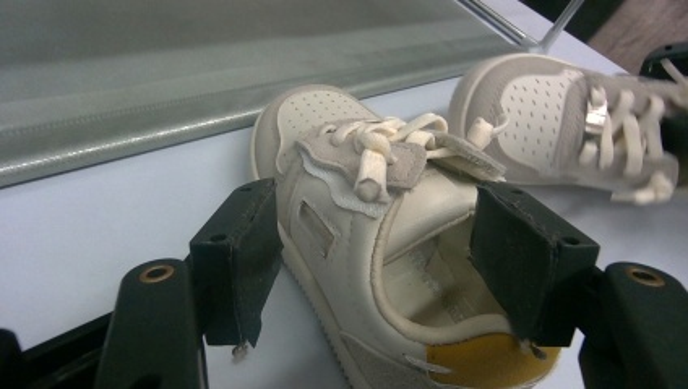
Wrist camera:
Query: Quick one: point column 464, row 111 or point column 584, row 224, which is farther out from the camera?
a: point column 584, row 224
b: point column 464, row 111
Result: a: point column 584, row 224
Query: From the viewpoint of this shot, is point column 391, row 60 under 60 cm away?
a: Yes
b: No
Result: a: Yes
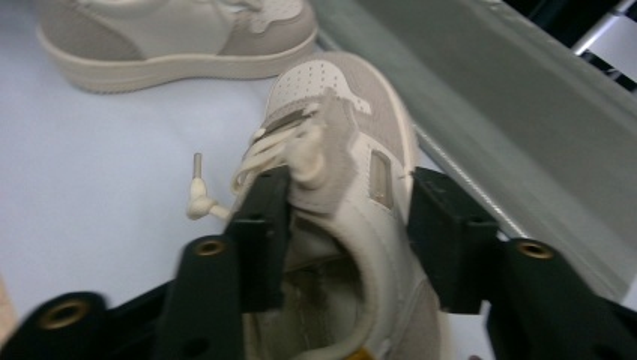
Query: Quick one: point column 17, row 131 or point column 299, row 291, which is farther out from the camera?
a: point column 299, row 291
b: point column 17, row 131
Result: b: point column 17, row 131
Query: From the viewpoint of this shot, is point column 163, row 225 under 30 cm away?
a: Yes
b: No
Result: a: Yes
